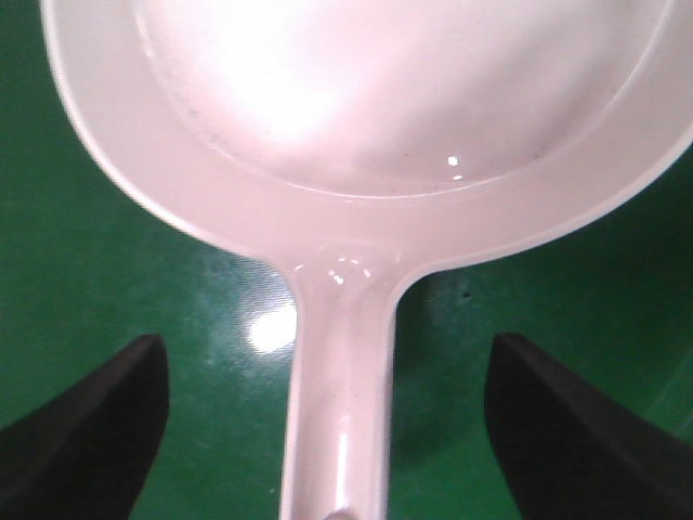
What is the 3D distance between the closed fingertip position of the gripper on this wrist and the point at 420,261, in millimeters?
44

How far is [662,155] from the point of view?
0.439 feet

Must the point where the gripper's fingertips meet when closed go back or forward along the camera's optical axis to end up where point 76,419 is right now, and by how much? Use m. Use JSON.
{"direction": "back", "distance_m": 0.037}

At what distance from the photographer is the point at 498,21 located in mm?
192

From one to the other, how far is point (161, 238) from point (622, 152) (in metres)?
0.180

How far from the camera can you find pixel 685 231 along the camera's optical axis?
191mm

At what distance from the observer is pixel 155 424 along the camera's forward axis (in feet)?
0.375

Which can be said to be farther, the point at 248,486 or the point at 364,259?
the point at 248,486

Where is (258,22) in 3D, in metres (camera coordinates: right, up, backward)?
(-0.028, 0.084, -0.211)

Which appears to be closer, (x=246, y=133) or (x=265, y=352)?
(x=246, y=133)

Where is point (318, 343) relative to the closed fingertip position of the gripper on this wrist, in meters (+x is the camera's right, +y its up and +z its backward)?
(-0.004, -0.001, -0.033)

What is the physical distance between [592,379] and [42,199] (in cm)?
24.8

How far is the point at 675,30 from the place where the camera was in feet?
0.540

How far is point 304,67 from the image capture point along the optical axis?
8.24 inches

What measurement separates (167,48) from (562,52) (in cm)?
15.1

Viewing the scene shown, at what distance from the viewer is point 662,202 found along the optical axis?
191 mm

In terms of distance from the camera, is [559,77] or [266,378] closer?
[559,77]

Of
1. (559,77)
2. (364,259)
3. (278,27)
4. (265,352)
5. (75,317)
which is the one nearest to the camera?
(364,259)

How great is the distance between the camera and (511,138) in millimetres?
194

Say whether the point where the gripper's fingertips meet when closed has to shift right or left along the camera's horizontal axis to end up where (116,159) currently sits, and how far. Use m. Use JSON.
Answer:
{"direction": "left", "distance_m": 0.068}

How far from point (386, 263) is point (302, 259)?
0.024 meters

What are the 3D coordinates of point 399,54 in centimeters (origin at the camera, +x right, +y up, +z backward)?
(2.5, 6.8, -20.0)

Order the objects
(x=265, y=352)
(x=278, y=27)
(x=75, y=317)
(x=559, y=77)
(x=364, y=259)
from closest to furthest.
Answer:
1. (x=364, y=259)
2. (x=559, y=77)
3. (x=278, y=27)
4. (x=265, y=352)
5. (x=75, y=317)

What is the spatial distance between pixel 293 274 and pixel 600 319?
124mm

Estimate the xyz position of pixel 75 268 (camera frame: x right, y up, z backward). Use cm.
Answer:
(-11.9, -1.5, -25.2)

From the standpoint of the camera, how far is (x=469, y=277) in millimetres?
212

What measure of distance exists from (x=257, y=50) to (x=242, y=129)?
0.031 meters
